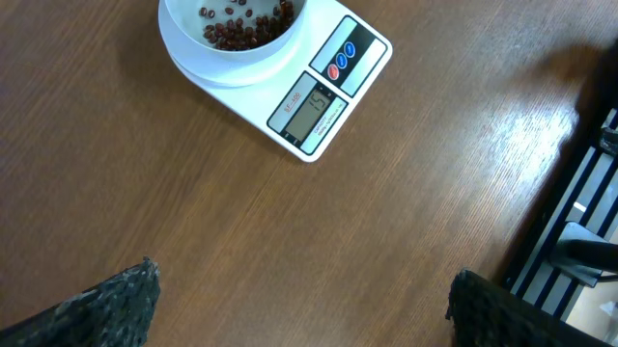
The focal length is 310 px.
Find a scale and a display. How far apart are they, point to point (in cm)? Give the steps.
Scale: pixel (301, 93), depth ≈ 31.3 cm
Display: pixel (316, 104), depth ≈ 31.5 cm
Offset in the image plane ≈ 1.8 cm
Depth offset = 31.5 - 31.3 = 0.2 cm
Distance = √(offset in the image plane² + depth offset²) = √(1.8² + 0.2²) = 1.8 cm
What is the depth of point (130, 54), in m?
0.337
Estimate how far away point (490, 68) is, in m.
0.338
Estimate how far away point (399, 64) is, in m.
0.338
